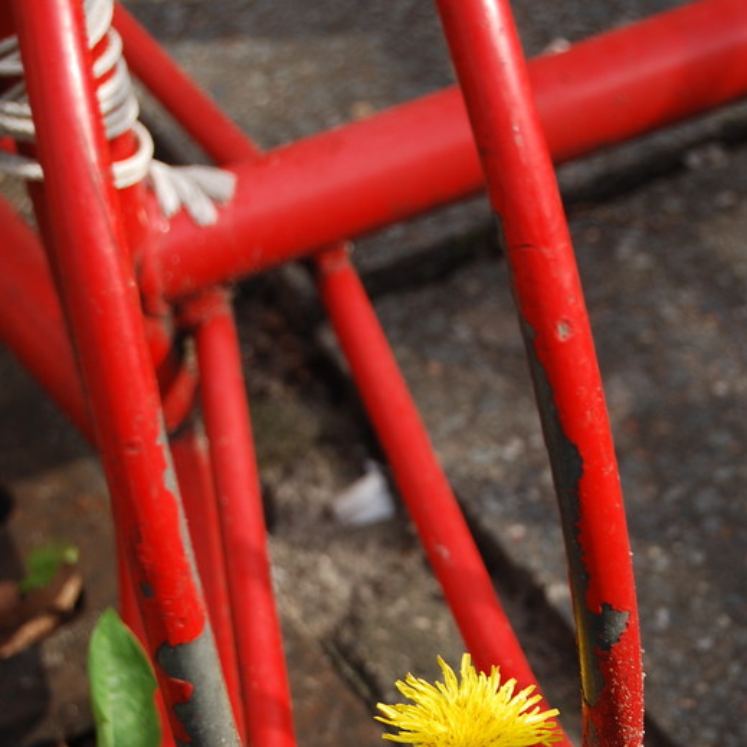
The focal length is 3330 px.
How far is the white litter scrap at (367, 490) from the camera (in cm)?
145.4
